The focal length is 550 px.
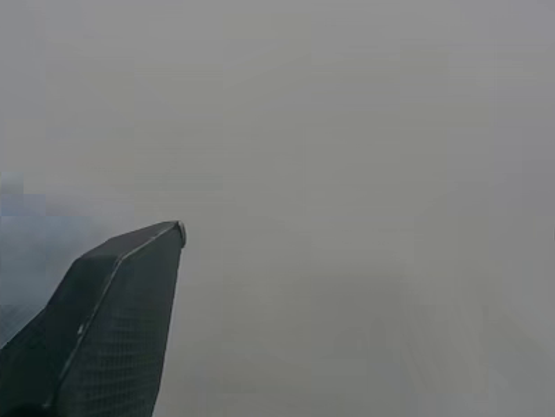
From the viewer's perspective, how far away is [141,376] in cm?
7.7

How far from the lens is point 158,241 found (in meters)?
0.088

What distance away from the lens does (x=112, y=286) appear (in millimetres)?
70

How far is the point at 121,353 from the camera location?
7.1cm

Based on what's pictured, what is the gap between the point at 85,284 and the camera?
6.9 centimetres

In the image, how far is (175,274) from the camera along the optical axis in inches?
3.80

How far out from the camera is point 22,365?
6.0 centimetres

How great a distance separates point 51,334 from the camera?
62 mm

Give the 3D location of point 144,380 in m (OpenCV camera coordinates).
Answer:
(-0.019, 0.024, 0.079)

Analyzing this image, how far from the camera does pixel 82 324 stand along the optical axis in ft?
0.207
